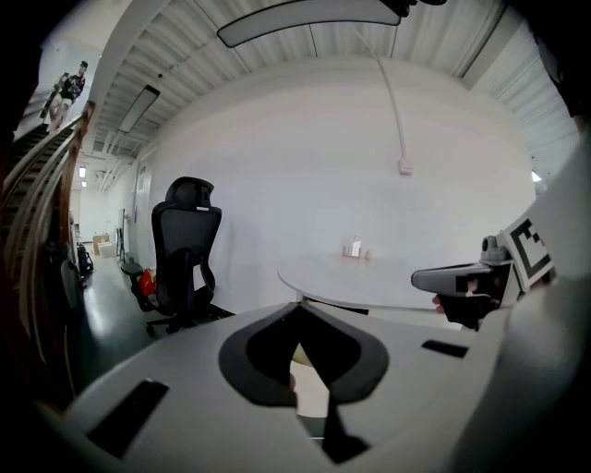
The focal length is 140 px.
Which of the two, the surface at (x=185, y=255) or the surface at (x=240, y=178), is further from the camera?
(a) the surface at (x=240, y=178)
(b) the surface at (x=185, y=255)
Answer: (a)
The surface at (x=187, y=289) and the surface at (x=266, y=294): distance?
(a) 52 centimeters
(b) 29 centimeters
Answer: (a)
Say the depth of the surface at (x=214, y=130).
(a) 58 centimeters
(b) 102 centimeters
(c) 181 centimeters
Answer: (b)
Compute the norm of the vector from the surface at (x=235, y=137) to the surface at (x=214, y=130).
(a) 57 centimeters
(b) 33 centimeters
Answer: (b)
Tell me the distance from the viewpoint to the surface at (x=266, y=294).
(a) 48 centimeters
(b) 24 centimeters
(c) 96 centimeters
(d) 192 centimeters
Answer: (c)
